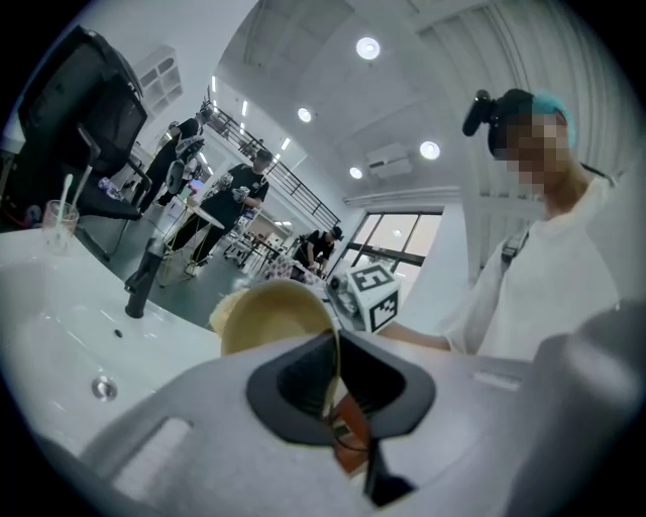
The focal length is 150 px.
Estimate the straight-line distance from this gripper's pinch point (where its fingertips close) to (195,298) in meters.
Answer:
1.581

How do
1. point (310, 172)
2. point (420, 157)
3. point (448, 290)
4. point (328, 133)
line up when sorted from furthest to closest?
point (310, 172), point (328, 133), point (420, 157), point (448, 290)

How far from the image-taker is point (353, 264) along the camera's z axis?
5.803 m

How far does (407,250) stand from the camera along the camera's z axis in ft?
14.763

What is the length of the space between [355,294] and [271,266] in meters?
2.365

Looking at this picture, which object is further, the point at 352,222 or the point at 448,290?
the point at 352,222

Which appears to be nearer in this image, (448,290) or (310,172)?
(448,290)

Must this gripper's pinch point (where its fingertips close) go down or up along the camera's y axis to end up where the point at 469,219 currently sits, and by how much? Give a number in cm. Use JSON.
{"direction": "up", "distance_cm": 54.5}

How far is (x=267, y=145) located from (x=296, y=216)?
3.302 meters

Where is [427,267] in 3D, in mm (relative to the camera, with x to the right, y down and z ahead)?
(2432, 295, 3444)

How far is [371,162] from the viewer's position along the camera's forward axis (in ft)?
16.461

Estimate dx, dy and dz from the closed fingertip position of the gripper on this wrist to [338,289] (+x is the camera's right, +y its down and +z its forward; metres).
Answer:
(0.004, -0.004, 0.107)

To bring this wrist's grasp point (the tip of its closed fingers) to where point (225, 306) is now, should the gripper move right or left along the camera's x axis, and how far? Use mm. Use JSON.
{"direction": "left", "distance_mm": 120}

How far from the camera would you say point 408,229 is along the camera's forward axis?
489.3 centimetres

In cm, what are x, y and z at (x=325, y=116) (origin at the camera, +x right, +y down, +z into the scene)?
(-17.4, -499.0, 435.4)

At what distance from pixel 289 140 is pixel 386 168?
4126mm

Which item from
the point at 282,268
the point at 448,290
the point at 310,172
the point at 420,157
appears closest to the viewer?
the point at 282,268

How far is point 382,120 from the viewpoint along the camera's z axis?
369.9 centimetres

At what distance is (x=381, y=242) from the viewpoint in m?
5.431

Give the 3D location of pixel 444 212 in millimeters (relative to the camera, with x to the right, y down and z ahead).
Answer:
(3384, -1271, 3818)

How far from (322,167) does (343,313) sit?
24.166 feet

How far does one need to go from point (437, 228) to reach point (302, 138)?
6.115 meters

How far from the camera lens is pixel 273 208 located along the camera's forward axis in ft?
18.515

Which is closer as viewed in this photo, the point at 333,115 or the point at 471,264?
the point at 471,264

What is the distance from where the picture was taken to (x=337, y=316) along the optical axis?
0.630 ft

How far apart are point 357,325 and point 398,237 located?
540.0 cm

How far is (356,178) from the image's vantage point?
20.110 ft
